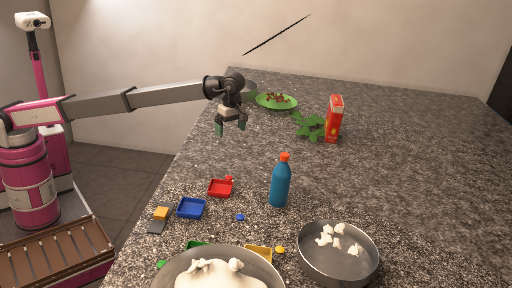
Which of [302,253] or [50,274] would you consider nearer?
[302,253]

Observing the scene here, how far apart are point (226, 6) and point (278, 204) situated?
1.785m

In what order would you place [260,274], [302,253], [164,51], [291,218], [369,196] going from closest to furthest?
[260,274], [302,253], [291,218], [369,196], [164,51]

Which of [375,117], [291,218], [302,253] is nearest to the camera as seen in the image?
[302,253]

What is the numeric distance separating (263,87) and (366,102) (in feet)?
2.323

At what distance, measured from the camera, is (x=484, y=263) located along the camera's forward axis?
3.981 ft

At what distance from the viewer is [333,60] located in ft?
8.908

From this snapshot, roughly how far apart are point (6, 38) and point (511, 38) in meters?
3.466

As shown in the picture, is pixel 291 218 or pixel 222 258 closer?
pixel 222 258

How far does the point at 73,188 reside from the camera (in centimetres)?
232.8

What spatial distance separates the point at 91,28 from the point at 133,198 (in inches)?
53.80

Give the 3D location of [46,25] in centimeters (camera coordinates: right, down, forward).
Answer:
(-107.7, -60.9, 183.5)

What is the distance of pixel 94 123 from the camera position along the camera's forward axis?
320.9cm

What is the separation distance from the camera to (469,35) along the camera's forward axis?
8.301 ft

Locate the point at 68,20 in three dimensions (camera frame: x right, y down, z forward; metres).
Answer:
(-1.460, -0.962, 2.779)

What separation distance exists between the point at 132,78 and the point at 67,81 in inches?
22.99

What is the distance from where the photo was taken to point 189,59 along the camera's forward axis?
2829mm

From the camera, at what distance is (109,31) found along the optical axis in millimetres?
2787

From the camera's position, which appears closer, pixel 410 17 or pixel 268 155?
pixel 268 155

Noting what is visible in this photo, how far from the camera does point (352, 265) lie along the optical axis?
114.3 cm

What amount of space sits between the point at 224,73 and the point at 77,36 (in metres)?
1.239

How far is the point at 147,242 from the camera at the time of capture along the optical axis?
45.31 inches

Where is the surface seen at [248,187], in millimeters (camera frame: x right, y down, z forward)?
(-31, 178, 1459)
